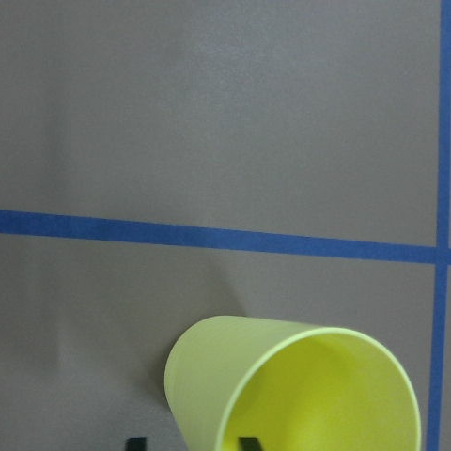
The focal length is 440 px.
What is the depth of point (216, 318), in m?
0.201
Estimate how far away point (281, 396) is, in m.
0.201
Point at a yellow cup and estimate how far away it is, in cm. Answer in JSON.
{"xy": [300, 387], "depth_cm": 19.4}
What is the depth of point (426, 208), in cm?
26.0
